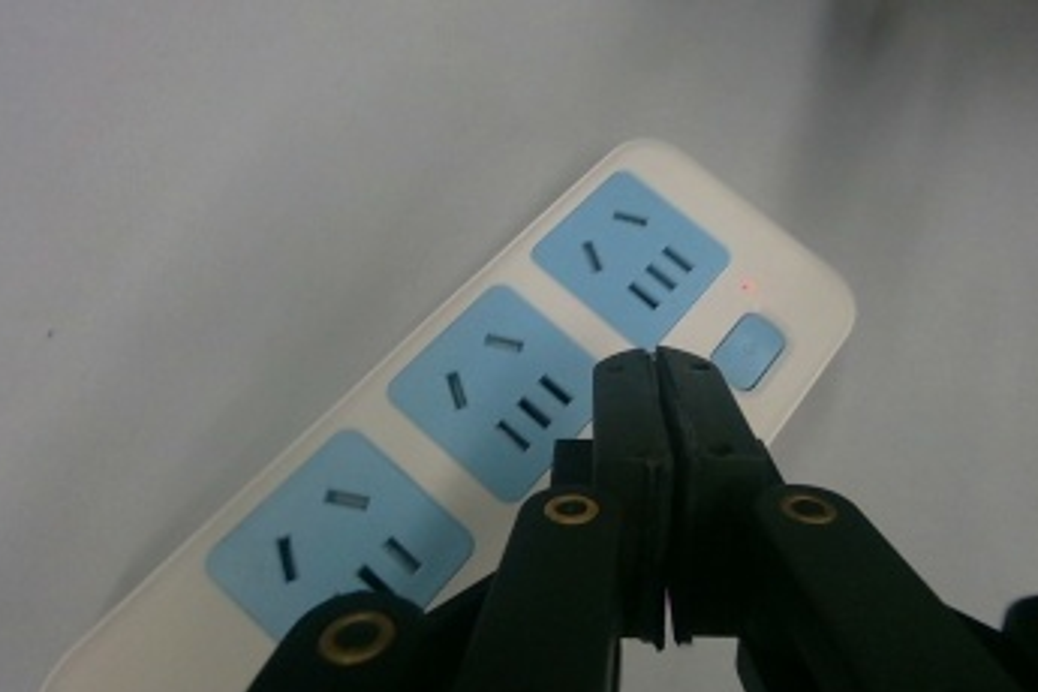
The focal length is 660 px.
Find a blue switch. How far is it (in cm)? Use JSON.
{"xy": [750, 347], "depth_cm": 14.1}
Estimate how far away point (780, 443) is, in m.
0.166
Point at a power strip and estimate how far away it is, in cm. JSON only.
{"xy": [648, 263], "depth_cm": 14.4}
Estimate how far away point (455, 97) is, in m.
0.188
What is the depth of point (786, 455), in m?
0.165
